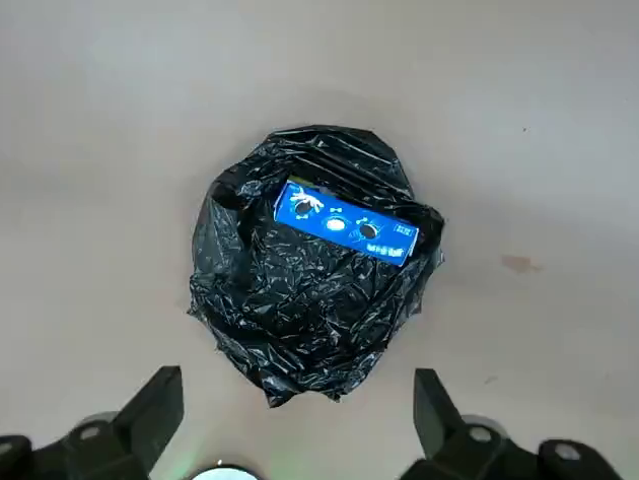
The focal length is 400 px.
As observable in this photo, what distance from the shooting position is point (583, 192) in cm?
55.3

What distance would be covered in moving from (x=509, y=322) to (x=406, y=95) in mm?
380

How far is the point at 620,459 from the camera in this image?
2.316ft

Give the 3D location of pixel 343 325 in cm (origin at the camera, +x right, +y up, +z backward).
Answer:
(3.5, -12.6, -58.0)

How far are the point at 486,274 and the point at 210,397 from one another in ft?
1.545

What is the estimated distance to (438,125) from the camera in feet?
1.695

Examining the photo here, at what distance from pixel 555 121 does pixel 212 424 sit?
68.5cm

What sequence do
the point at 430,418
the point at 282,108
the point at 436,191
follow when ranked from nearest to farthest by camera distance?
the point at 430,418 < the point at 282,108 < the point at 436,191

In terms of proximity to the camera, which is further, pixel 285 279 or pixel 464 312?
pixel 464 312

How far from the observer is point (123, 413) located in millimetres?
109

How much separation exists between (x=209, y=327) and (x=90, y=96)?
1.082 feet

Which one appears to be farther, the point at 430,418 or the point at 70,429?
the point at 70,429

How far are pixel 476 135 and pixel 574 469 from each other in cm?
50.3

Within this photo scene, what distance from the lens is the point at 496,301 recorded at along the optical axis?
598 millimetres

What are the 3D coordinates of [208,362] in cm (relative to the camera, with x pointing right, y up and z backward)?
(-17.2, -19.0, -60.6)

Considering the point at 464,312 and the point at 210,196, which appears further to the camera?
the point at 464,312

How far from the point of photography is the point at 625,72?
0.508m

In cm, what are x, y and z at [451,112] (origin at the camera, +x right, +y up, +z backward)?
(17.2, 16.7, -51.3)

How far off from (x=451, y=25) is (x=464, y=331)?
43.0 cm

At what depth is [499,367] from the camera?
635 mm

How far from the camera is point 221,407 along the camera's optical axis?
0.633 metres

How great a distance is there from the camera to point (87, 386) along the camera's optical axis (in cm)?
60.9

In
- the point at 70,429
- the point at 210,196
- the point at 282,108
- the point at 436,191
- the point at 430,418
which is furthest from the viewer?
the point at 70,429
